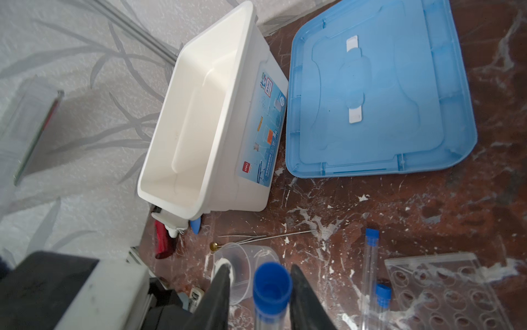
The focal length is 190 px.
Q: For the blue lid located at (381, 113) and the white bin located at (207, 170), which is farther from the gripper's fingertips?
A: blue lid
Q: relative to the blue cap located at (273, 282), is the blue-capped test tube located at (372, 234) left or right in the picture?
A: right
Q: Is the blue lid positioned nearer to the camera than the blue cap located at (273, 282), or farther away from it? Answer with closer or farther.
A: farther
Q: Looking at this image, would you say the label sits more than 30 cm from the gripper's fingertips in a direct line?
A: no
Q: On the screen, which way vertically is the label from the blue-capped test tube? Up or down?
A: up
